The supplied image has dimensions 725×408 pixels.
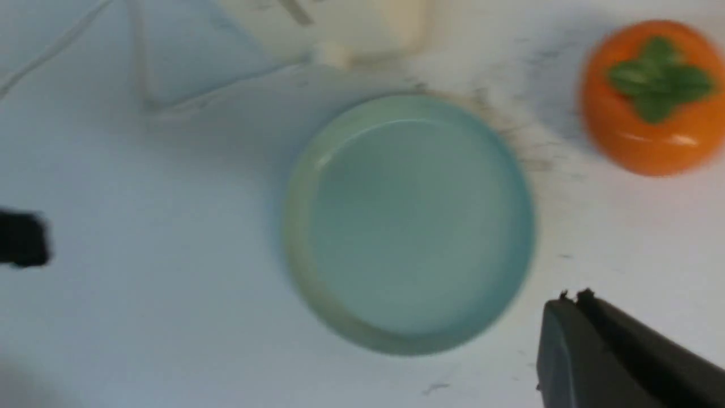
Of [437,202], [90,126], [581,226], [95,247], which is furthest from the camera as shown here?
[90,126]

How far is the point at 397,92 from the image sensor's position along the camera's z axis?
16.36 inches

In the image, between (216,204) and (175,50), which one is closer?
(216,204)

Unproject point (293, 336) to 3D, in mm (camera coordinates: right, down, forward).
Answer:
(-60, 93, 386)

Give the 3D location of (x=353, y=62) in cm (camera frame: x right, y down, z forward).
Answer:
(-1.5, -11.3, 38.7)

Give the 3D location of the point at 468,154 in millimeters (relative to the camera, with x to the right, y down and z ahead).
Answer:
(68, -42, 370)

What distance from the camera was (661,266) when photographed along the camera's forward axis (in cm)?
31.3

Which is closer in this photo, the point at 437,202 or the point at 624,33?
the point at 624,33

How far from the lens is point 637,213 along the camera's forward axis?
0.327 m

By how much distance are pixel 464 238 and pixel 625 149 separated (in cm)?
11.6

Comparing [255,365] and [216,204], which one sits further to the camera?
[216,204]

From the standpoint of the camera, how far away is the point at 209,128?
475mm

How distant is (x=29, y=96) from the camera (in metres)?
0.585

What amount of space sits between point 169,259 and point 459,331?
0.262m

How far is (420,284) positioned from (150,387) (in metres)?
0.239

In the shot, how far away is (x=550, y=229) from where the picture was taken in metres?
0.343

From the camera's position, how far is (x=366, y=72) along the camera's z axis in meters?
0.432

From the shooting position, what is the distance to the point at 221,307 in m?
0.416

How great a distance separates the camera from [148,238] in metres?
0.463

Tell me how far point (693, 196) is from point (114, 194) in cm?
47.8

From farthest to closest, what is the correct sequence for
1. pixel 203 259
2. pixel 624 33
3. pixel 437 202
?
1. pixel 203 259
2. pixel 437 202
3. pixel 624 33

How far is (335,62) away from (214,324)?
227mm

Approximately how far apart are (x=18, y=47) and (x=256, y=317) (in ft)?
1.609
